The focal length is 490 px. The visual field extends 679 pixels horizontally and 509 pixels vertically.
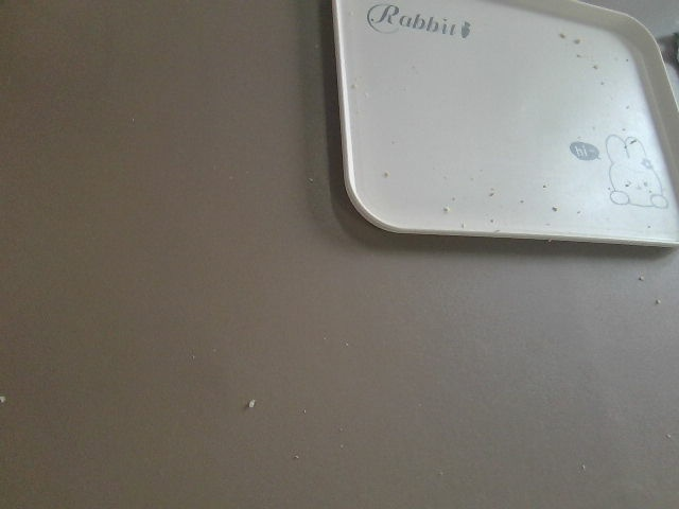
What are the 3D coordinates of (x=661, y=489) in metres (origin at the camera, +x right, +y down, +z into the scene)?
(0.205, 0.148, 0.313)

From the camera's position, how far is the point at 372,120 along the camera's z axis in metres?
0.33

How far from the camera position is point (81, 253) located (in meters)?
0.25

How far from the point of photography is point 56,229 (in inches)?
9.83

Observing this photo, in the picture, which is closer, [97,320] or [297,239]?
[97,320]

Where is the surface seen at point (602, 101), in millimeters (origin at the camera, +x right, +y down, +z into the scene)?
(218, -130, 410)

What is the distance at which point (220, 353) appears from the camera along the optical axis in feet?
0.84

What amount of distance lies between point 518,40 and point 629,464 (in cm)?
32.3

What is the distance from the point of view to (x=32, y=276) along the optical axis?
0.787ft

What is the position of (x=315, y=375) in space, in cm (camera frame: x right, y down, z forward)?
(-1.3, 6.4, 26.7)

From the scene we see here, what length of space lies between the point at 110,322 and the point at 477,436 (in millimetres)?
210

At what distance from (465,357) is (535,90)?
22.6 centimetres

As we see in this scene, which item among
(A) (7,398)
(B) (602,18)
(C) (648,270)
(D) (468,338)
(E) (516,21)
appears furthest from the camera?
(B) (602,18)

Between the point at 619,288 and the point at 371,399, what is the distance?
0.680 feet

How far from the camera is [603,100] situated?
16.17 inches

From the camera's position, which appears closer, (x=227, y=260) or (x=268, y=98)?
(x=227, y=260)

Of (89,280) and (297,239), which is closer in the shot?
(89,280)

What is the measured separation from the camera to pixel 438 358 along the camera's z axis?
0.29 m

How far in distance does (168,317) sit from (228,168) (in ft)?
0.31

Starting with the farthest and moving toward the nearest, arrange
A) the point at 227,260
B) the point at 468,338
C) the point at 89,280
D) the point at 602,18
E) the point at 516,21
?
the point at 602,18 > the point at 516,21 > the point at 468,338 > the point at 227,260 > the point at 89,280

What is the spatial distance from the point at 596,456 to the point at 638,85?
1.050ft

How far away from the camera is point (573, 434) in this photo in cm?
30.6

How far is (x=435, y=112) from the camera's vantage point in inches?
13.76
